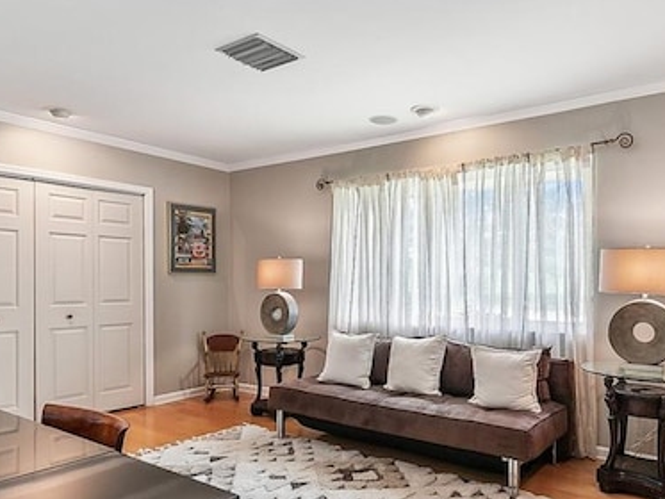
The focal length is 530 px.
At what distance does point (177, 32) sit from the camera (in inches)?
113

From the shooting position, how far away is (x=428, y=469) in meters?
3.22

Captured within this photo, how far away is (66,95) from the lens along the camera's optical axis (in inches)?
153

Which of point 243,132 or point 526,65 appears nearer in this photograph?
point 526,65

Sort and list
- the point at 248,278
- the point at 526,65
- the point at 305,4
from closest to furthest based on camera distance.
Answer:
the point at 305,4
the point at 526,65
the point at 248,278

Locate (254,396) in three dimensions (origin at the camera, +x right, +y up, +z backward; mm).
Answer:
(-802, -1541, -5491)

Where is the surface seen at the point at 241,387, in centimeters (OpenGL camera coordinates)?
(-97, -151, -573)

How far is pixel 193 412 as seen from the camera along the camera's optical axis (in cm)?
484

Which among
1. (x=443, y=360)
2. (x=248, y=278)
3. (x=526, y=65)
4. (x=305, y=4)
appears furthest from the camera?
(x=248, y=278)

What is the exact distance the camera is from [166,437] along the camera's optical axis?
407cm

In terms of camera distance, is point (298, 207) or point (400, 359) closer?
point (400, 359)

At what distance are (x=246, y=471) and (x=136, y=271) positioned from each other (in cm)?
259

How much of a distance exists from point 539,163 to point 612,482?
7.05 ft

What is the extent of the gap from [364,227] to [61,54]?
251cm

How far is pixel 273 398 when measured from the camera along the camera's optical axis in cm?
397

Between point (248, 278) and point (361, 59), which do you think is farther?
point (248, 278)

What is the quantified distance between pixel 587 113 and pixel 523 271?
3.89 ft

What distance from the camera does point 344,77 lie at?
338 centimetres

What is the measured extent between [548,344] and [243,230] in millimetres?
3458

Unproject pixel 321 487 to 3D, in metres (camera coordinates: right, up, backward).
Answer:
(-0.06, -1.38, -2.99)

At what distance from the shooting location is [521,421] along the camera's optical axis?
296 centimetres

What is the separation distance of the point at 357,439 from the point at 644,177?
8.87 ft

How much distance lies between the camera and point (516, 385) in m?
3.23
